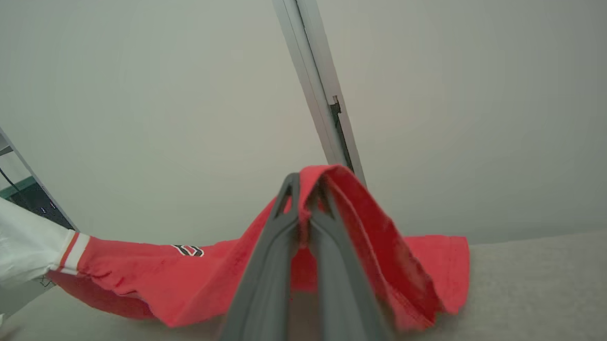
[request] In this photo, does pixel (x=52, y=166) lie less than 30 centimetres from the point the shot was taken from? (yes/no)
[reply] No.
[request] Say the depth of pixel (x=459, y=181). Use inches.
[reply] 18.5 inches.
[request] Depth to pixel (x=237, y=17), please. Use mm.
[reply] 435 millimetres.
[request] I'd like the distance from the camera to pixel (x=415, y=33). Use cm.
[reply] 38.0 centimetres.
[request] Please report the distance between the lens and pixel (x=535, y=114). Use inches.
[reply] 15.2 inches.
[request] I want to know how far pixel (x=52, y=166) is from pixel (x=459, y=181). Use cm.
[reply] 110.1 centimetres.
